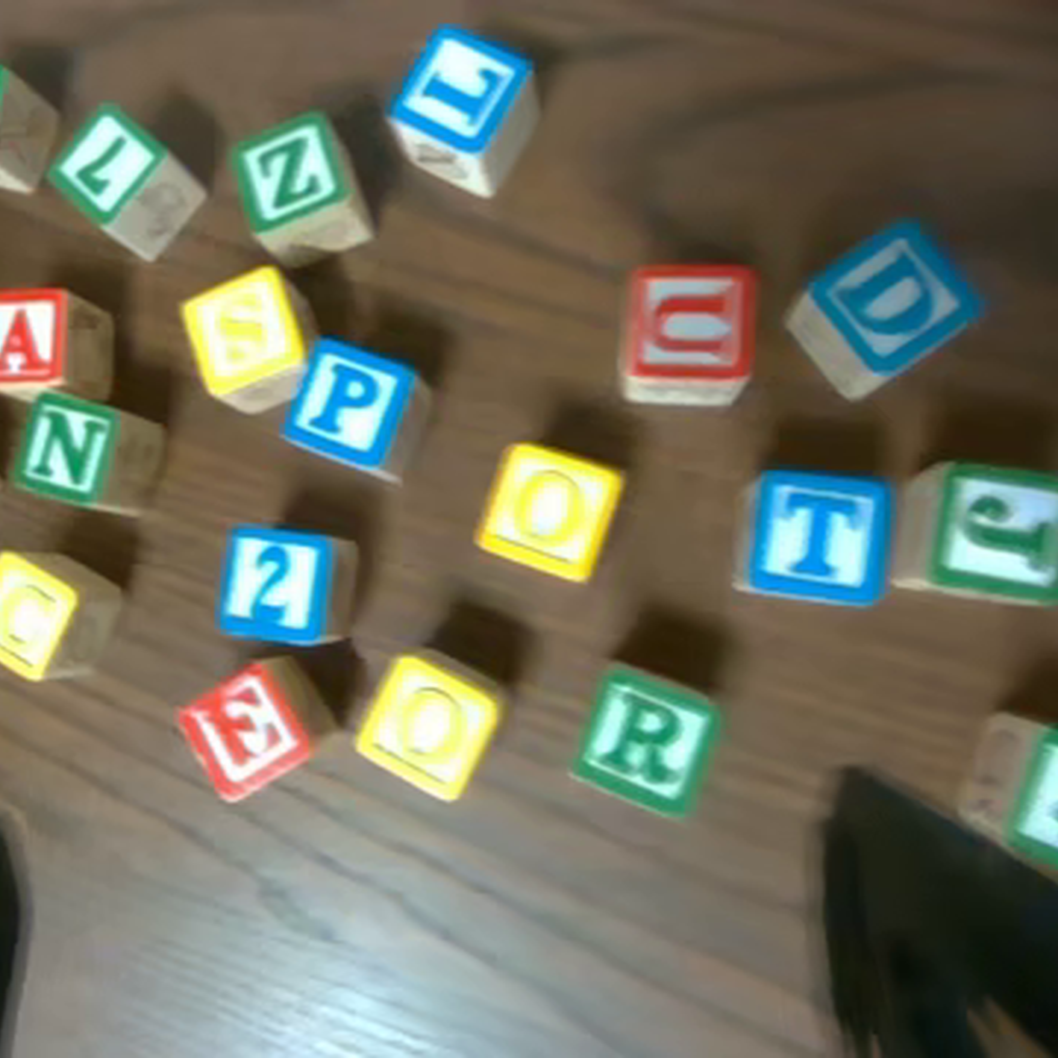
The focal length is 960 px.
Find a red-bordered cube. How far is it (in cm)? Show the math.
Position in the image: (686, 351)
Edge pixels: (624, 335), (753, 335)
Span in the image = 753 - 624 = 129 px
Real span ~ 3.2 cm
Distance from the camera = focal length * real span / span in the image = 960 * 3.2 / 129 = 23.8 cm
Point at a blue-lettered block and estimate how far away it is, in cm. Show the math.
Position in the image: (818, 515)
Edge pixels: (749, 530), (889, 544)
Span in the image = sqrt((889 - 749)**2 + (544 - 530)**2) = 141 px
Real span ~ 3.3 cm
Distance from the camera = focal length * real span / span in the image = 960 * 3.3 / 141 = 22.5 cm
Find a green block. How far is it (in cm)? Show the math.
Position in the image: (653, 730)
Edge pixels: (587, 720), (706, 762)
Span in the image = sqrt((706 - 587)**2 + (762 - 720)**2) = 126 px
Real span ~ 3.0 cm
Distance from the camera = focal length * real span / span in the image = 960 * 3.0 / 126 = 22.9 cm
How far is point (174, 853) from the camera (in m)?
0.297
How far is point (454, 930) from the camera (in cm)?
27.6
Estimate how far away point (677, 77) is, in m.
0.279
